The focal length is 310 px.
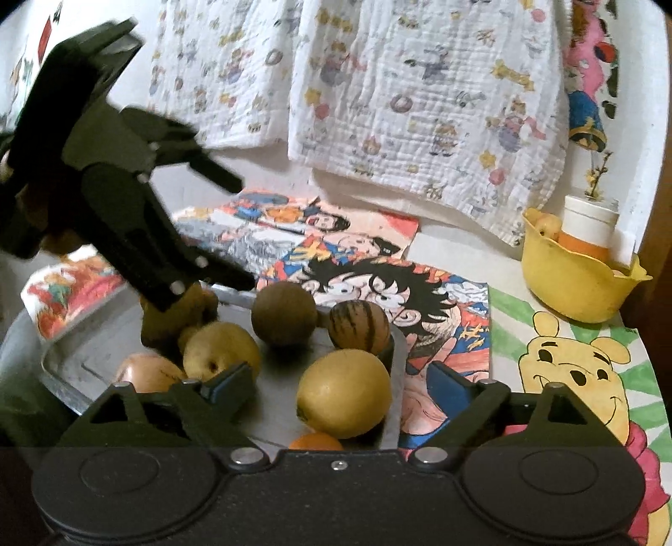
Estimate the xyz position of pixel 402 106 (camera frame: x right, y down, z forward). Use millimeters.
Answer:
(103, -301, 445)

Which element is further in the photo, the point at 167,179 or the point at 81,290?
the point at 167,179

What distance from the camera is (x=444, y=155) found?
1.497 ft

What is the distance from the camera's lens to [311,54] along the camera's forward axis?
0.415 meters

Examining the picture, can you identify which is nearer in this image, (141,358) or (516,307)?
(141,358)

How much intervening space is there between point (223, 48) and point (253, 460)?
30.49 inches

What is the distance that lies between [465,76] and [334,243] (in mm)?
347

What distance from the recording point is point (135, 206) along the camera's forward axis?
0.135 meters

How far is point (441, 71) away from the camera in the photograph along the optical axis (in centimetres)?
39.2

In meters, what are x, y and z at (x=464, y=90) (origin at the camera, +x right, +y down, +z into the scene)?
(0.195, -0.312, 0.393)

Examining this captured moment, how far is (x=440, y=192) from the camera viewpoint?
19.06 inches

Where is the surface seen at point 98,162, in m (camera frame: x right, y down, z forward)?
(-0.130, -0.068, 0.121)

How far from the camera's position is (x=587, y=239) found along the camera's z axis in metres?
0.303

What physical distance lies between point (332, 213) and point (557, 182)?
0.408 metres

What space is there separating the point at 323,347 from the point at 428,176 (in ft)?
1.172

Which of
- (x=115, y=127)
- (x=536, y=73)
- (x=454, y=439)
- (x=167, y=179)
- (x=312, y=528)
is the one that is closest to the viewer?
(x=312, y=528)

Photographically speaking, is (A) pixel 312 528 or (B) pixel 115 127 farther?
(B) pixel 115 127

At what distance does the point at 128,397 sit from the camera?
2.74 inches

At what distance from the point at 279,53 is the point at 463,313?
1.816 feet

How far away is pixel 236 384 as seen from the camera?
110mm

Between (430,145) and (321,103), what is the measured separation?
7.66 inches

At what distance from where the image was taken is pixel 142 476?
0.042 m

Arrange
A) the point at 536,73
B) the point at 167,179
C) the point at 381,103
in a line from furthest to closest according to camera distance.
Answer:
the point at 167,179
the point at 381,103
the point at 536,73
